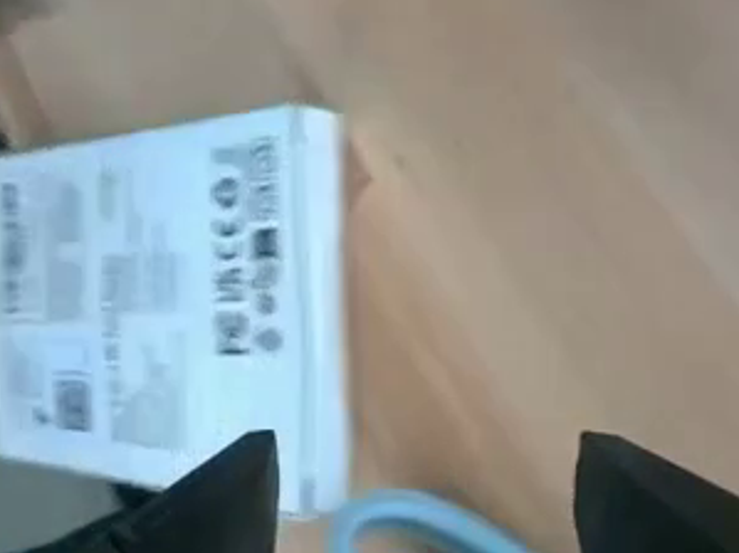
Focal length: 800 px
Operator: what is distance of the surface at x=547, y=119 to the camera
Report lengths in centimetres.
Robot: 15.1 cm
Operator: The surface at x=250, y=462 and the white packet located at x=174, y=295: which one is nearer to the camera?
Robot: the surface at x=250, y=462
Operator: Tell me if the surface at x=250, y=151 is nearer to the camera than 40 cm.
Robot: yes
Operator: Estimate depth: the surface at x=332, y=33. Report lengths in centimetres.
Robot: 18.0 cm
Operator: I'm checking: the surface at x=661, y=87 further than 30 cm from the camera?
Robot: no
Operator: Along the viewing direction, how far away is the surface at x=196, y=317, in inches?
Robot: 7.1 in
